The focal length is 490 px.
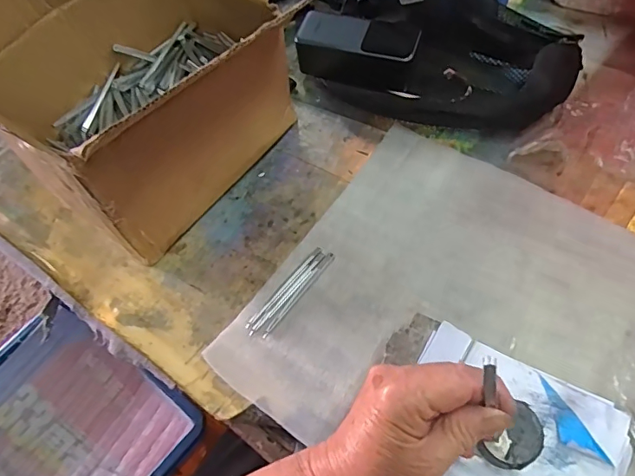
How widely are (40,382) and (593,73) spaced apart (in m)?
0.79

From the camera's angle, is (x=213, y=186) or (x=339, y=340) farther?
(x=213, y=186)

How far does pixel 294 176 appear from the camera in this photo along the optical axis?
49.6cm

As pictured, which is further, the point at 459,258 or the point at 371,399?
the point at 459,258

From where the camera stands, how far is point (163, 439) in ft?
2.08

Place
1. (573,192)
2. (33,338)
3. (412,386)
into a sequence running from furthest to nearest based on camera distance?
(33,338), (573,192), (412,386)

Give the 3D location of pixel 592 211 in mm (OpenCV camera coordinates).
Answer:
(248, -24, 433)

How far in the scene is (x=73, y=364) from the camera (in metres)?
0.70

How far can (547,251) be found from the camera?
415 mm

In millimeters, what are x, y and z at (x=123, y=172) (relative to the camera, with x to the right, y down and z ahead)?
(-141, -48, 356)

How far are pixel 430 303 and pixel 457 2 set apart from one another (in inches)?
12.29

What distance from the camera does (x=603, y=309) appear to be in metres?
0.39

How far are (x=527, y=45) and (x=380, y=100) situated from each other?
0.497 feet

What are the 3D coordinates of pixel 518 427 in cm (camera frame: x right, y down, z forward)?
(12.3, 11.5, 30.0)

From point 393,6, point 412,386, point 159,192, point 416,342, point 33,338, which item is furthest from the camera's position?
point 33,338

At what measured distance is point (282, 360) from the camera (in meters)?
0.40

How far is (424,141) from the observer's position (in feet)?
1.60

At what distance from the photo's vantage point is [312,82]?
21.53 inches

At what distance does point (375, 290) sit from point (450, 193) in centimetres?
11.9

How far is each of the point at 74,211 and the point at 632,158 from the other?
54.0cm

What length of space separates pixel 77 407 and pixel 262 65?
0.53 m

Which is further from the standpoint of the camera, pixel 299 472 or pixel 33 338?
pixel 33 338

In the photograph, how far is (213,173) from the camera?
1.455 ft
